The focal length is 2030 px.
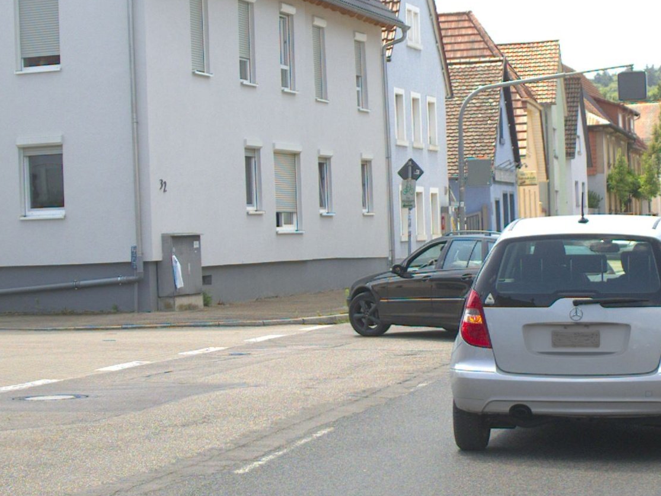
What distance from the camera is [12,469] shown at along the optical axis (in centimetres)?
1286

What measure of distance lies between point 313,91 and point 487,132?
75.6 feet

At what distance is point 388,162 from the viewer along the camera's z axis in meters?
49.6

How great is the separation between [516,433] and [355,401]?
445cm

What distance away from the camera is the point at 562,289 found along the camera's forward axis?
13.1 metres

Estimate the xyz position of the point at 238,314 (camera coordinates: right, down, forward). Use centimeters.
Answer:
(-158, 115, 3493)

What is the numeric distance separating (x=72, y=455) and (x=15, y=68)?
24.3 meters

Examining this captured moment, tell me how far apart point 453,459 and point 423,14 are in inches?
1640

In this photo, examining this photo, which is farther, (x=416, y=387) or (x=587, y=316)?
(x=416, y=387)

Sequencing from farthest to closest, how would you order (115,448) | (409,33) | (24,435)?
(409,33) → (24,435) → (115,448)

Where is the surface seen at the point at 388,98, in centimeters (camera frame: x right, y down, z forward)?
(140, -363, 4966)

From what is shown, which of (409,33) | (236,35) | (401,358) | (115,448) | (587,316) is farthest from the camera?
(409,33)

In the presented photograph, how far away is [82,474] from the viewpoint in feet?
41.5

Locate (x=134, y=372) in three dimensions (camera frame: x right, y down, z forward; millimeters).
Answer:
(-2184, 1377, 22619)

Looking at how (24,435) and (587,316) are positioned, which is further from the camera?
(24,435)

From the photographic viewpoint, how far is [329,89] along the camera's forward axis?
45.2m

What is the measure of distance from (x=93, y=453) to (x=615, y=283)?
3.71 meters

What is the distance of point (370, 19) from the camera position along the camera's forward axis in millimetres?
47926

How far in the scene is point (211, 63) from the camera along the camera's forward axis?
37935 mm

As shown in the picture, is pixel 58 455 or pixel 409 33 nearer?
pixel 58 455

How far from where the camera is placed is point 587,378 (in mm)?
13057

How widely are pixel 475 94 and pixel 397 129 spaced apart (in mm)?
17466

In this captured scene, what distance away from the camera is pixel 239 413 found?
16.8m
